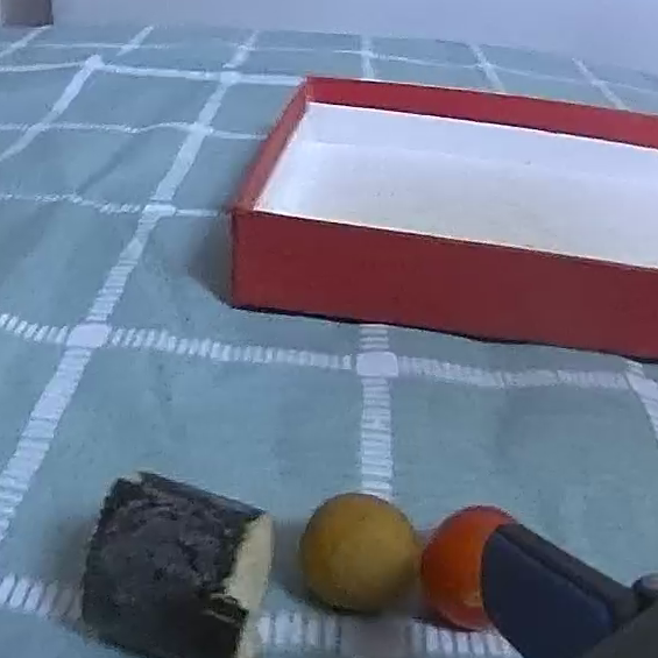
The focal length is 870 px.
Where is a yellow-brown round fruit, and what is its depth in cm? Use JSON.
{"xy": [359, 551], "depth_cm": 16.9}
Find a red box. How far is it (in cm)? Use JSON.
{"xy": [607, 213], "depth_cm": 35.5}
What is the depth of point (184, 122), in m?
0.456
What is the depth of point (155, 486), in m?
0.163
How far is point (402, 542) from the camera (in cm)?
17.0
